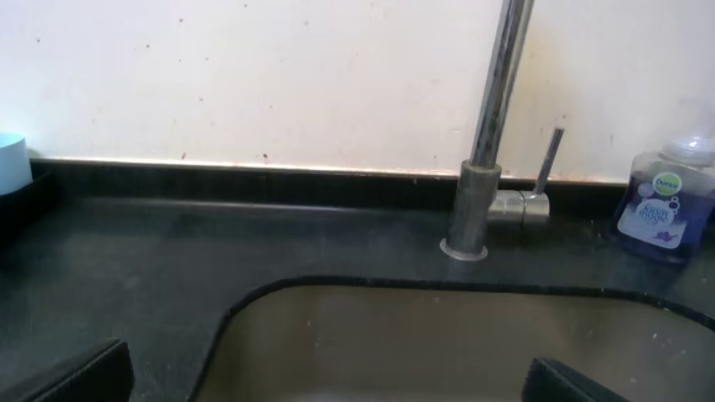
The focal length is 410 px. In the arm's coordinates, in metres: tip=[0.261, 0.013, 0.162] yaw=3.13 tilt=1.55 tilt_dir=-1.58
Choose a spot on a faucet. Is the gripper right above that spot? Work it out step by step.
Faucet: at (485, 205)
Spot straight below the gripper: below the picture
Error right in the picture ≈ 0.140 m
Error up in the picture ≈ 0.275 m
Picture right, in the arm's axes = (cos(yaw), sin(yaw)) = (cos(3.13), sin(3.13)) = (-1.000, 0.012)
Picture up, in the arm's axes = (-sin(yaw), cos(yaw)) = (-0.012, -1.000)
Move = error right × picture right + error up × picture up = 0.140 × (-1.000, 0.012) + 0.275 × (-0.012, -1.000) = (-0.143, -0.273) m
Target = tip + move = (0.261, 0.013) + (-0.143, -0.273) = (0.118, -0.260) m
Distance to move = √((-0.143)² + (-0.273)²) = 0.308 m
Lined up (within 0.02 m)? 0.308 ≥ 0.02, so no
